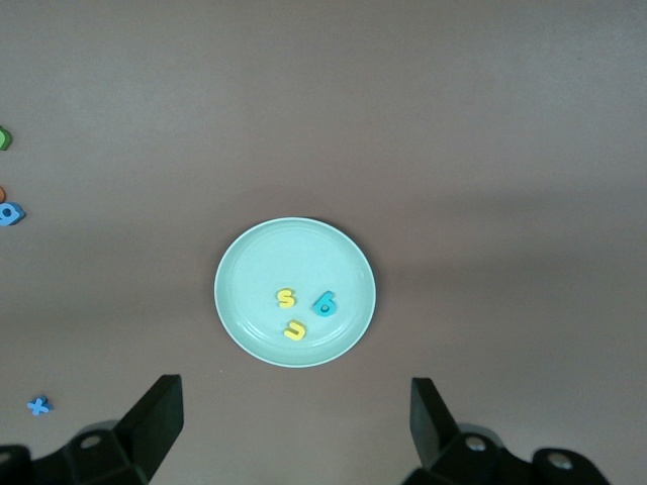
Along the gripper's forward direction, how far do the fingertips have left to the round mint-green plate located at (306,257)?
about 326 mm

